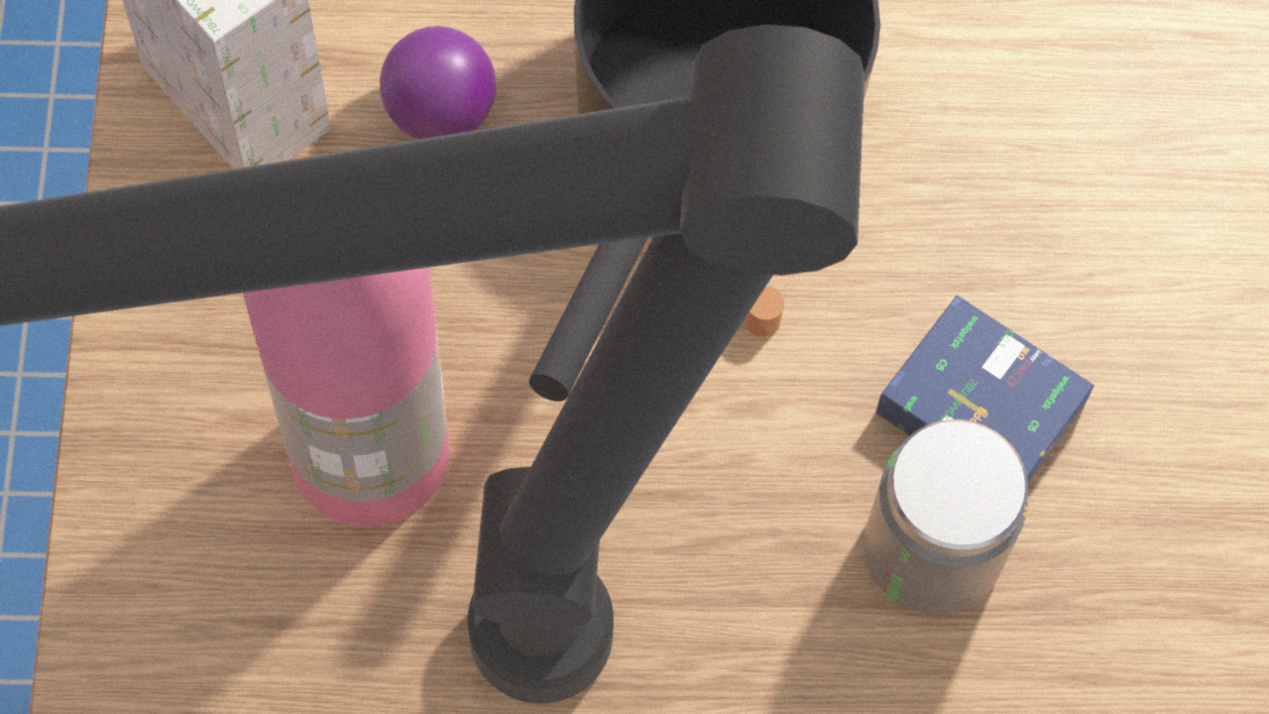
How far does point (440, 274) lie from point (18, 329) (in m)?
1.086

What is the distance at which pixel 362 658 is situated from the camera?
136.2cm

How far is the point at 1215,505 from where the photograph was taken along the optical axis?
140.8 centimetres

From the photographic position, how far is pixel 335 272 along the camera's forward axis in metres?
0.907

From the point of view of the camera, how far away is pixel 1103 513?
1.405 metres

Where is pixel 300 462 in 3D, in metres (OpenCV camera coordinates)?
(-0.174, 0.055, 1.336)

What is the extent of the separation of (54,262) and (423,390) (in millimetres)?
356

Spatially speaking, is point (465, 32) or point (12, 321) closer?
point (12, 321)

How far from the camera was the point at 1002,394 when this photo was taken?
1.401 m

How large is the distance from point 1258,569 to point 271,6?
610mm

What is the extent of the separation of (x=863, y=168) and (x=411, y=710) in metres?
0.410

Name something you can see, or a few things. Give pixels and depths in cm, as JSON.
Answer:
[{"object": "ball", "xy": [437, 82], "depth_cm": 143.1}, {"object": "jar", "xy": [946, 517], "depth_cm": 129.1}]

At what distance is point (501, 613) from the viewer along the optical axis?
123.4 centimetres

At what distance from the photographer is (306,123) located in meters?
1.461

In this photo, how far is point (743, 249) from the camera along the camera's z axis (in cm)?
85.1

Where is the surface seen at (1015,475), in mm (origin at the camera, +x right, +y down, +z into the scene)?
(193, 60, 1301)

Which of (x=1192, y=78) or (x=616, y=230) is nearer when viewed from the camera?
(x=616, y=230)

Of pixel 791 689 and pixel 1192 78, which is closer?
pixel 791 689
